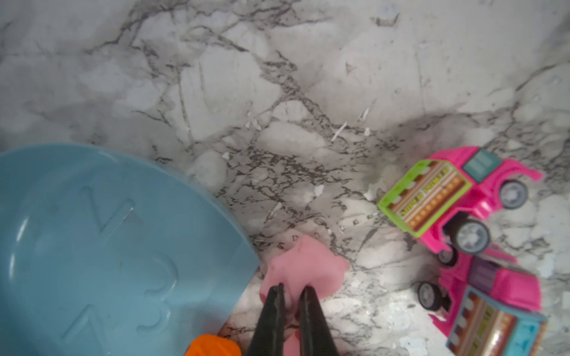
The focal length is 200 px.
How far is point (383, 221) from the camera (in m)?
0.11
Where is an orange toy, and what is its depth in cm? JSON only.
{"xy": [208, 345], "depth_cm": 10.6}
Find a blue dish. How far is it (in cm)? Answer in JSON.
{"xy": [129, 262], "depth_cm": 10.9}
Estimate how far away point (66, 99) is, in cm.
10.5
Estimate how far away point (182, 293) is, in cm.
11.1
